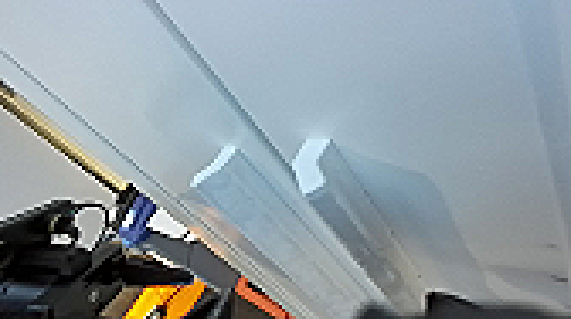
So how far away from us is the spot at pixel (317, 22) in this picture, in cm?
8.5 cm
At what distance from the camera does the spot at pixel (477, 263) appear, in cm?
13.7 cm
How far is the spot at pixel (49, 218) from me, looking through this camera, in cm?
27.9 cm
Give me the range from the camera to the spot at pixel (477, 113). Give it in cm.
8.1 cm
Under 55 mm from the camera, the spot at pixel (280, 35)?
no
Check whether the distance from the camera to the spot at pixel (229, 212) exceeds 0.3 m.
no
